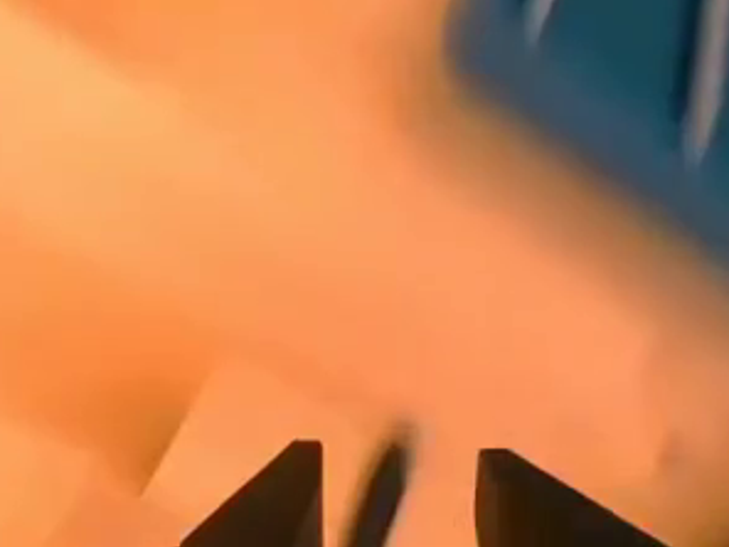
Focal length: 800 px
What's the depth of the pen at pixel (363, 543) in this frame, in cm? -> approximately 22.3 cm
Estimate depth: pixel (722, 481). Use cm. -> approximately 24.5 cm
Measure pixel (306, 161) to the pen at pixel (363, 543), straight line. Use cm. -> approximately 10.8 cm
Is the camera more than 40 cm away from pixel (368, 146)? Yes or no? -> no
